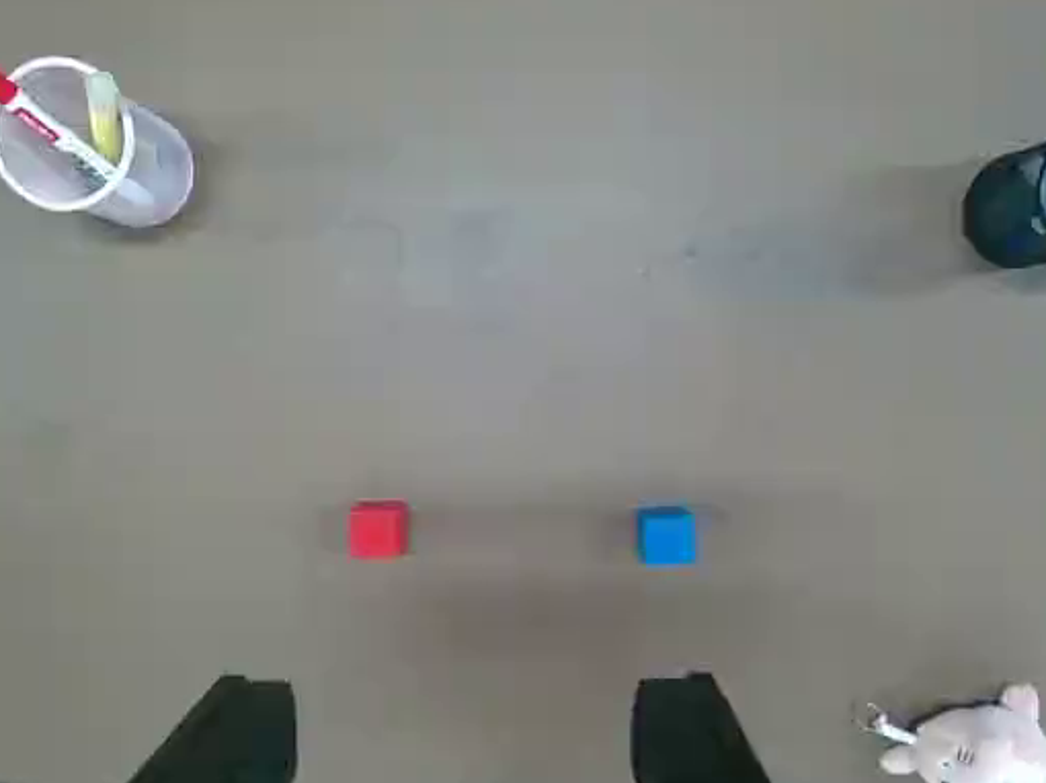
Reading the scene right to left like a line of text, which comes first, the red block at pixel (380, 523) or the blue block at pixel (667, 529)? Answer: The blue block
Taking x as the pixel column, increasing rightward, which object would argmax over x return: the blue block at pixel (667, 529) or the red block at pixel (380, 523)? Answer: The blue block
